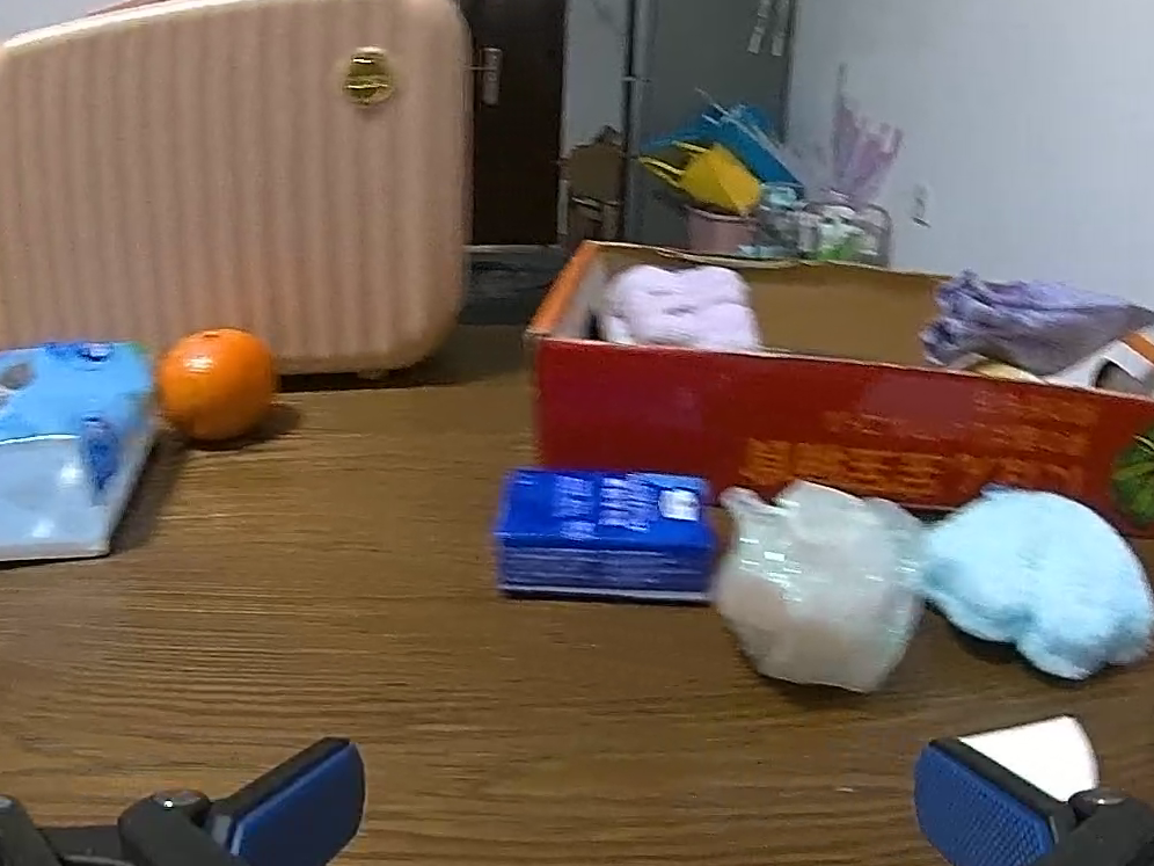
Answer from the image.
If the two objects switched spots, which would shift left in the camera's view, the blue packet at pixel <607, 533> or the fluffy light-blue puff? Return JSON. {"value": "the fluffy light-blue puff"}
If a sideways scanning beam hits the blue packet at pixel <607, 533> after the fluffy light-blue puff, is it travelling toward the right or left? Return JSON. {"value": "left"}
